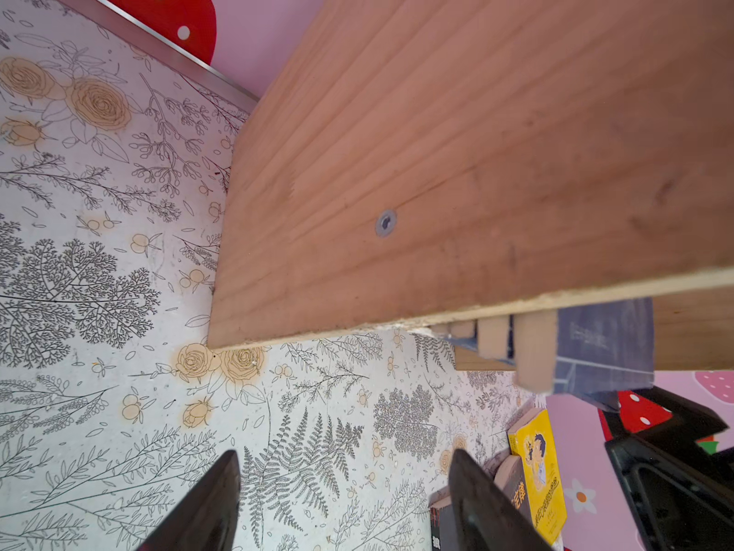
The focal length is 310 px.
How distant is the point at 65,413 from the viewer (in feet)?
0.61

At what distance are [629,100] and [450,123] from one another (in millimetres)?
47

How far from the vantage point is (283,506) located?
0.882 ft

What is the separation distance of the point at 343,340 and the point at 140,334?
198 millimetres

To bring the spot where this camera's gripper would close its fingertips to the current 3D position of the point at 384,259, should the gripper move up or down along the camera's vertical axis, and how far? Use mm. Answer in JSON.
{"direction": "up", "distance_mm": 59}

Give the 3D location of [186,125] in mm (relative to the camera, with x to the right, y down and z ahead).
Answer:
(-167, -129, 277)

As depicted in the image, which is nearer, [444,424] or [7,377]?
[7,377]

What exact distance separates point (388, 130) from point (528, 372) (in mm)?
98

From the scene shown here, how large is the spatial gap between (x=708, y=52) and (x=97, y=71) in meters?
0.35

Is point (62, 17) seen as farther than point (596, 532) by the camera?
No

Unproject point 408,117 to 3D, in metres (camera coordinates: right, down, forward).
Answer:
(0.016, -0.056, 0.121)

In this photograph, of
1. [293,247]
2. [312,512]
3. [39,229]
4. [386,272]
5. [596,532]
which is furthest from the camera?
[596,532]

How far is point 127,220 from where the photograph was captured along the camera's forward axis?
23.1 cm

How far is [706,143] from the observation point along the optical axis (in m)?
0.06

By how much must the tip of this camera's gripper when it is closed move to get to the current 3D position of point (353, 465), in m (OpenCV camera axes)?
(-0.010, 0.140, 0.235)

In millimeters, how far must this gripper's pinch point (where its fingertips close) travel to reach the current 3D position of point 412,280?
56

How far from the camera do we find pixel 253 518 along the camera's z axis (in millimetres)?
250

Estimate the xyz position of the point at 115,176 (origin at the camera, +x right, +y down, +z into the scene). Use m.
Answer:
(-0.197, -0.072, 0.232)

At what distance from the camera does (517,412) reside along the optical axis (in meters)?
0.61

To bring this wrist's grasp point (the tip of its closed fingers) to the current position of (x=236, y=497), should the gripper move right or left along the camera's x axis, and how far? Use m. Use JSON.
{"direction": "left", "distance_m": 0.033}

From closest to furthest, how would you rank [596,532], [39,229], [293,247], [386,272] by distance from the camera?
[386,272] → [293,247] → [39,229] → [596,532]

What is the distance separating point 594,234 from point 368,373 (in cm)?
32.6

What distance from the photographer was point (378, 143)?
0.13 m

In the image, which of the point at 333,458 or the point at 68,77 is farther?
the point at 333,458

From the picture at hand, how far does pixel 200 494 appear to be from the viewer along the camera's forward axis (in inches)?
2.77

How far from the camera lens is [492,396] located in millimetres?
558

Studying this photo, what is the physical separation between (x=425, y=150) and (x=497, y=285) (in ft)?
0.18
